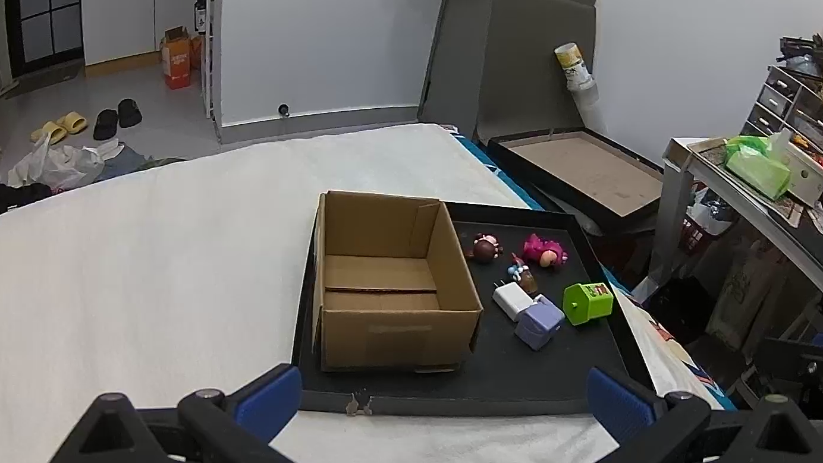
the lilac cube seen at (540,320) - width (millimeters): 58
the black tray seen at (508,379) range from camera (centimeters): 49
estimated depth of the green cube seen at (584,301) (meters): 0.56
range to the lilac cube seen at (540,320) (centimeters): 51
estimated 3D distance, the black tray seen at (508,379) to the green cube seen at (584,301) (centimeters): 15
